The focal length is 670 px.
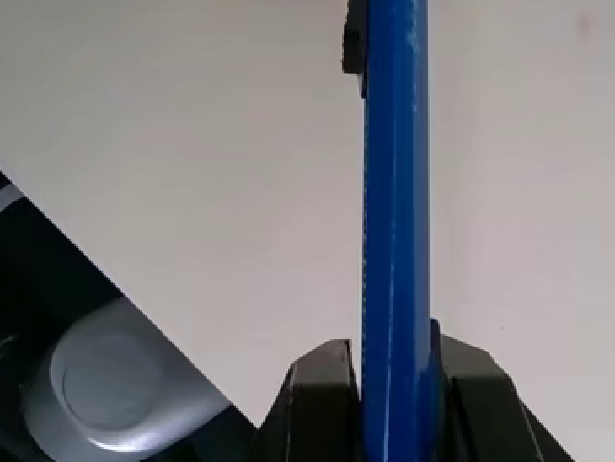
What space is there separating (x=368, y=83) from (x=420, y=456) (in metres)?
0.04

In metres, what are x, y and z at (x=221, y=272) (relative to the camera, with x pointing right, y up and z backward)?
(-0.024, -0.012, -0.188)

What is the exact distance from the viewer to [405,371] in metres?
0.07

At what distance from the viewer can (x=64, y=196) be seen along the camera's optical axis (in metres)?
0.20

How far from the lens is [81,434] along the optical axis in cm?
34.1

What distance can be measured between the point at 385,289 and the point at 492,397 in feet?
0.06

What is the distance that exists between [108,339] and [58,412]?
4.5 centimetres

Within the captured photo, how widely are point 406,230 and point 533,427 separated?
25 millimetres

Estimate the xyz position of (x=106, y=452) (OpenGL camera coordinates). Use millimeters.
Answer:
(-106, -117, -345)

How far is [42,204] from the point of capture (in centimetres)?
20.3

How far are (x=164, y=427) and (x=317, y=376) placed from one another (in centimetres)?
30.1

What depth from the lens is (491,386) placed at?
7.3cm

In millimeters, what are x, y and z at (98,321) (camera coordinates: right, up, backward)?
(-114, -50, -366)

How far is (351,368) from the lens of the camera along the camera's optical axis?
8.0 cm

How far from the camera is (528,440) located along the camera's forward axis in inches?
2.59

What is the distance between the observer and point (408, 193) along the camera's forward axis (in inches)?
2.83

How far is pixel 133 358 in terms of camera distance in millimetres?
361

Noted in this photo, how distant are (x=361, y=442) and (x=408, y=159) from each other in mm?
31
